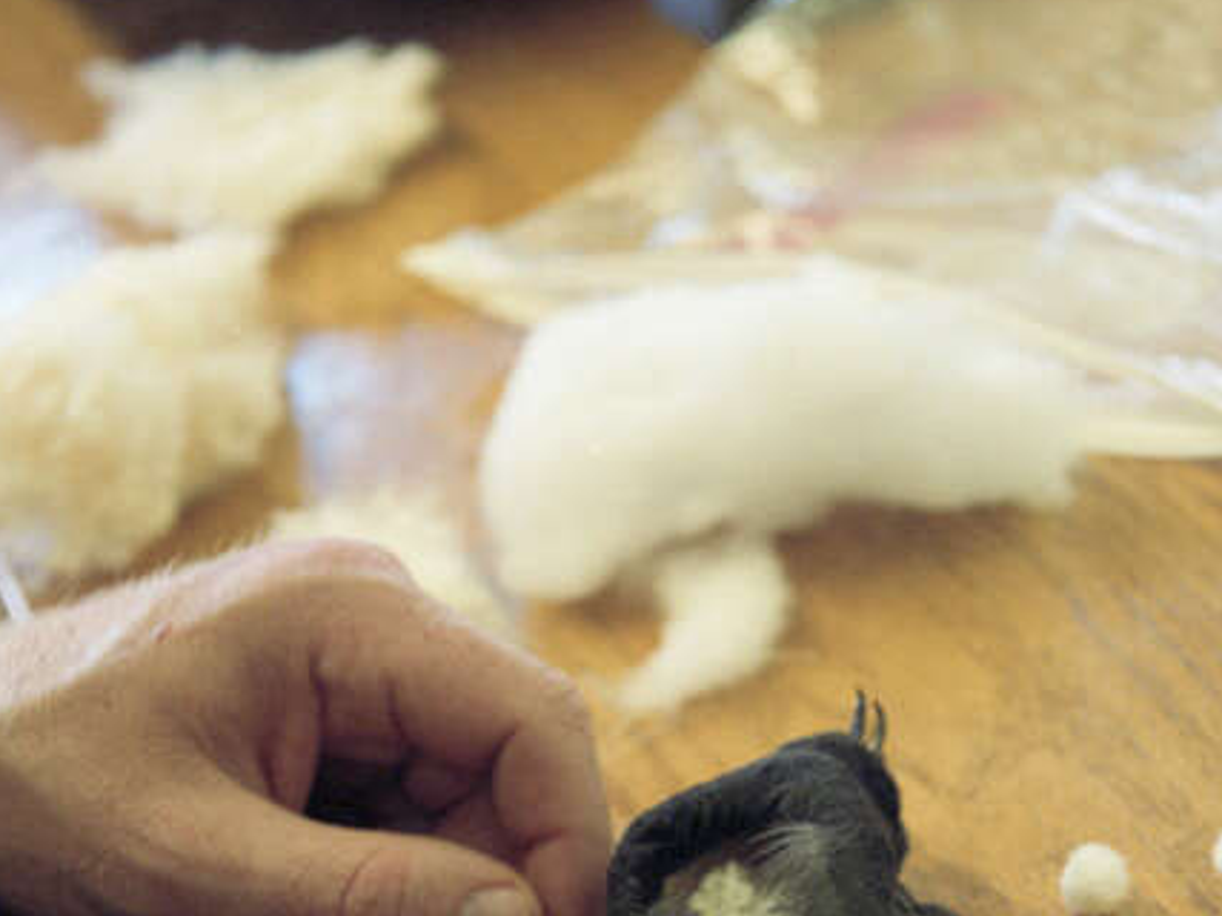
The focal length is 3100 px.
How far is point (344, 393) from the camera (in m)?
0.686
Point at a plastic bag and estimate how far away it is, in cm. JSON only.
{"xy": [1169, 113], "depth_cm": 71.7}
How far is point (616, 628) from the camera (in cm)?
61.4
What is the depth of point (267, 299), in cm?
71.9
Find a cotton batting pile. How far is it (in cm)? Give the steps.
Position in the image: (765, 447)
Endpoints: (485, 505), (1186, 436)
Apparent span = sqrt((1186 - 485)**2 + (505 - 436)**2) = 704 px
Physical span ~ 14.1 cm
Depth = focal length * physical span / apparent span = 3100 * 14.1 / 704 = 62.1 cm
